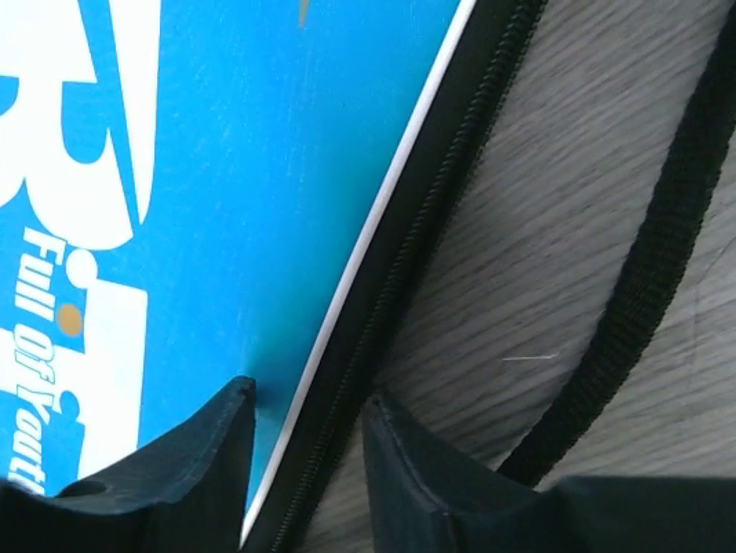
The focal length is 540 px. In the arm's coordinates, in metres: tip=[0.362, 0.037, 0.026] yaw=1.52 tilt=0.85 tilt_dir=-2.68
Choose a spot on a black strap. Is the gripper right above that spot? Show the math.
Black strap: at (659, 255)
Going straight down, the gripper lands at: (309, 394)
Offset right in the image ≈ 0.080 m
Offset up in the image ≈ 0.039 m
Image right, in the arm's axes = (cos(yaw), sin(yaw)) = (cos(1.52), sin(1.52)) = (0.051, 0.999)
Image up, in the arm's axes = (-sin(yaw), cos(yaw)) = (-0.999, 0.051)
Move = offset right × image right + offset up × image up = 0.080 × (0.051, 0.999) + 0.039 × (-0.999, 0.051) = (-0.035, 0.082) m
Goal = tip + move = (0.362, 0.037) + (-0.035, 0.082) = (0.327, 0.119) m
Length of the move = √((-0.035)² + 0.082²) = 0.089 m
Lined up (within 0.02 m)? 0.089 ≥ 0.02, so no
